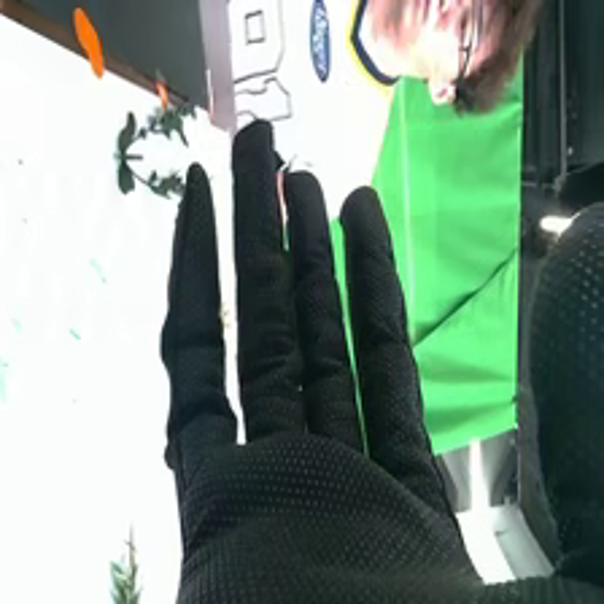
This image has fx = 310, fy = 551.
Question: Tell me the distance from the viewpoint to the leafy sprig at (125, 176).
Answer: Approx. 0.7 feet.

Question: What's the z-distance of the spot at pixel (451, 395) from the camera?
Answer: Approx. 4.8 feet.

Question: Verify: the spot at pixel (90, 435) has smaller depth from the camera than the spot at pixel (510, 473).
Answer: Yes.

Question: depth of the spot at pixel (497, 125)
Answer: Approx. 4.4 feet.

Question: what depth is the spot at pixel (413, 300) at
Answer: Approx. 4.7 feet.

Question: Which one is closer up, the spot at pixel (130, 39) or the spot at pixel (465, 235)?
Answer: The spot at pixel (130, 39).

